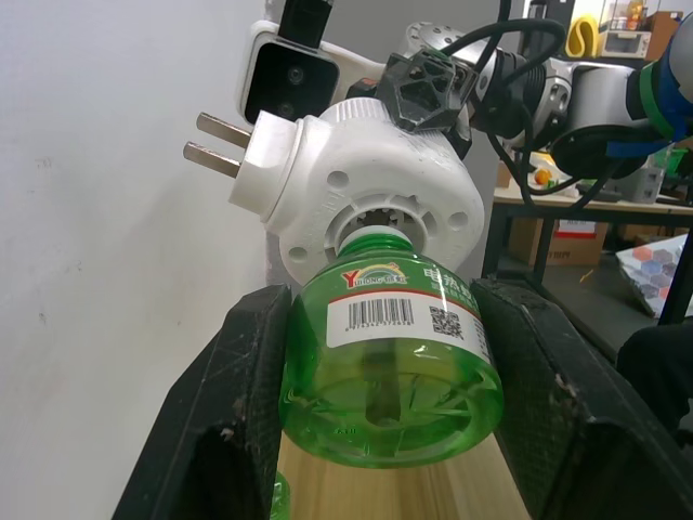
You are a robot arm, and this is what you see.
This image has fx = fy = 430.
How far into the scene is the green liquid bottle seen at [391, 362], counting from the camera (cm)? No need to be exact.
7 cm
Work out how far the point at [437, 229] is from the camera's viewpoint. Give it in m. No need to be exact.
0.13 m
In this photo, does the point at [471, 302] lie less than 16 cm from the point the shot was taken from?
Yes
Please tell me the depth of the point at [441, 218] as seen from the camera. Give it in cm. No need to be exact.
12 cm
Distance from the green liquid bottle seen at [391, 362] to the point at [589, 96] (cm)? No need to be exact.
31 cm
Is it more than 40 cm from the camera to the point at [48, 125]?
No
